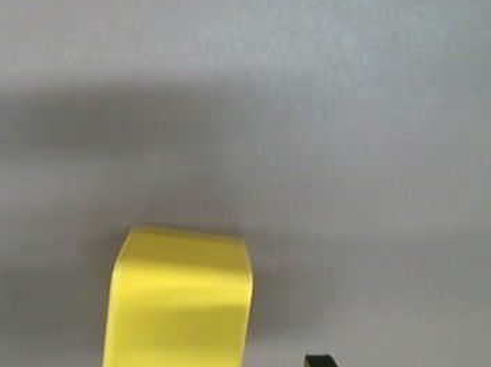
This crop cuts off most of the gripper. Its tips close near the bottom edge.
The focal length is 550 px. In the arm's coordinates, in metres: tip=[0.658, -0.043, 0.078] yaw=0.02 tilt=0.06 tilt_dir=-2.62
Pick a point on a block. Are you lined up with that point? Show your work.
Block: at (177, 318)
Spot straight below the gripper: (153, 325)
Offset right in the image ≈ 0.008 m
Offset up in the image ≈ 0.003 m
Image right, in the arm's axes = (cos(yaw), sin(yaw)) = (cos(0.02), sin(0.02)) = (1.000, 0.020)
Image up, in the arm's axes = (-sin(yaw), cos(yaw)) = (-0.020, 1.000)
Move = offset right × image right + offset up × image up = 0.008 × (1.000, 0.020) + 0.003 × (-0.020, 1.000) = (0.008, 0.003) m
Goal = tip + move = (0.658, -0.043) + (0.008, 0.003) = (0.666, -0.040) m
Length of the move = √(0.008² + 0.003²) = 0.009 m
Lined up (within 0.02 m)? 0.009 < 0.02, so yes
